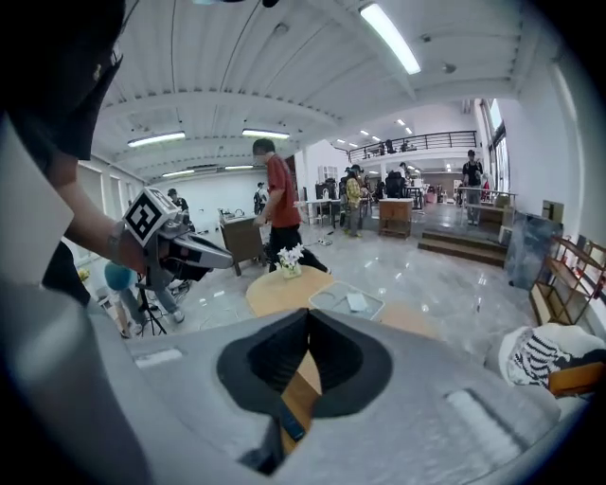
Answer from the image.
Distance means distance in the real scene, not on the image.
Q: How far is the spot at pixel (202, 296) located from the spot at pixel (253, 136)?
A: About 420 cm.
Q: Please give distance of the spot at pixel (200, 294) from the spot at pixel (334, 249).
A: About 221 cm.
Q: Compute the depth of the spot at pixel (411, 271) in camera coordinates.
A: About 157 cm.
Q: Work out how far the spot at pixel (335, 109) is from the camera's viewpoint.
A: About 259 cm.
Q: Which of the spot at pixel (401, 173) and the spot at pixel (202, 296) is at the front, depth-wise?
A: The spot at pixel (202, 296).
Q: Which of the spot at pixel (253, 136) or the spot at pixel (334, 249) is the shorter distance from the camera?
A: The spot at pixel (334, 249).
